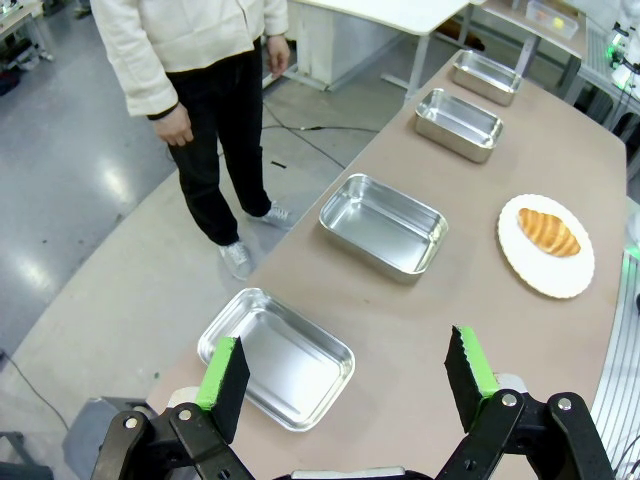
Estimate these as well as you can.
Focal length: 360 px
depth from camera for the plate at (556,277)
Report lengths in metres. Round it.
About 0.55 metres.
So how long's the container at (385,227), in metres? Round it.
I'd say 0.19 metres.
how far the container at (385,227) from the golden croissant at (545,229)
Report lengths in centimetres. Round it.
It comes to 30 centimetres.
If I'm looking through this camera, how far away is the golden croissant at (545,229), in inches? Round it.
The camera is 23 inches from the golden croissant at (545,229).
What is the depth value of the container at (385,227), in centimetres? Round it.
The camera is 60 centimetres from the container at (385,227).
